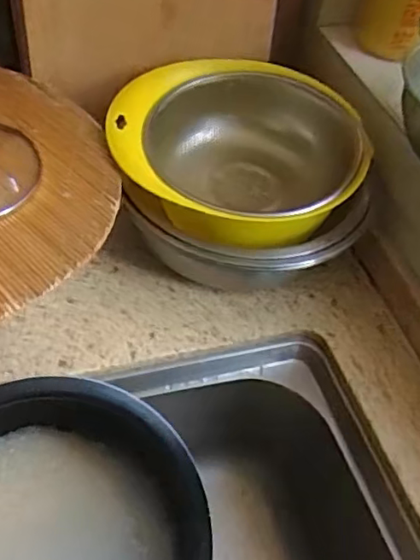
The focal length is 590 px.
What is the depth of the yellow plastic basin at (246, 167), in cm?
61.6
